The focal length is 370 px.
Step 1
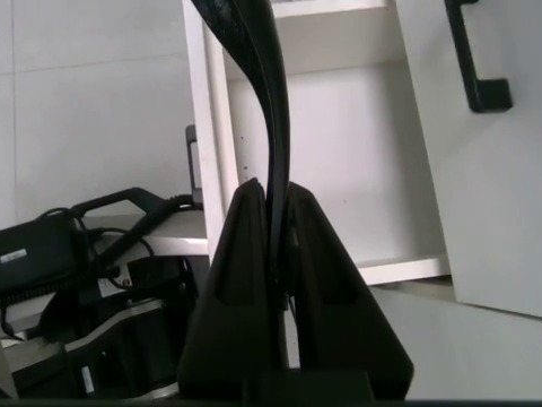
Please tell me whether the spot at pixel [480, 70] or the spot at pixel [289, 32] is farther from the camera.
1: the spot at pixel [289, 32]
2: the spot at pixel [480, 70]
1
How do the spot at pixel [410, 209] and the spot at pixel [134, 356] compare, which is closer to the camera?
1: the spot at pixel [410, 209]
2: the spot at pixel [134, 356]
1
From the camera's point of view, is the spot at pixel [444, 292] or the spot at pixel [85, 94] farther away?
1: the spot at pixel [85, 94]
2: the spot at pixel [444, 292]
1
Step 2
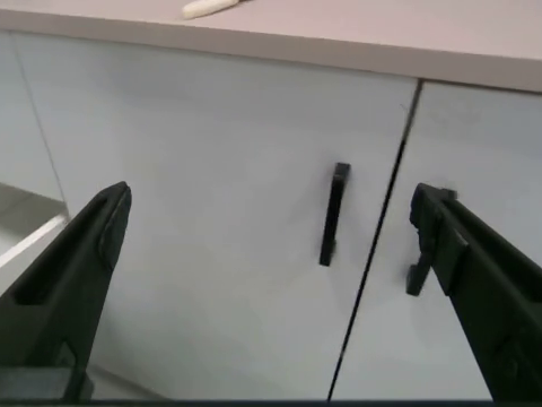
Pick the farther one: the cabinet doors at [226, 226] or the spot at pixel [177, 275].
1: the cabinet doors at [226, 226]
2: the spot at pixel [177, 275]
2
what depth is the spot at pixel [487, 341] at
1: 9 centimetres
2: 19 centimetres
1
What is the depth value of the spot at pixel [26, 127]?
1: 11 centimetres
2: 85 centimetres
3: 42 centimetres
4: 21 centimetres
3
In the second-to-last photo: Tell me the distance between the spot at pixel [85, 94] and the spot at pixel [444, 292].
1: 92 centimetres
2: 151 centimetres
1
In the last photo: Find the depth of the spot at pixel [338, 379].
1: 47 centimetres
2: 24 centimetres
1
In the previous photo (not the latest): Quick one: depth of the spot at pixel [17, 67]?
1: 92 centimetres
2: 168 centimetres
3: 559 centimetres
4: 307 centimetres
1
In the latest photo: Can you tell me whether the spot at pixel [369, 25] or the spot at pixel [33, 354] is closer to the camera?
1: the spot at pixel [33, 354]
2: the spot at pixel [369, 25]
1
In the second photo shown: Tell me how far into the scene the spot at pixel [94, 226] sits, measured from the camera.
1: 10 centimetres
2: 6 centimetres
1
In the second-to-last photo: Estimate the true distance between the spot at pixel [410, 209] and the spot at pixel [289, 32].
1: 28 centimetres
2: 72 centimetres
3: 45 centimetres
1
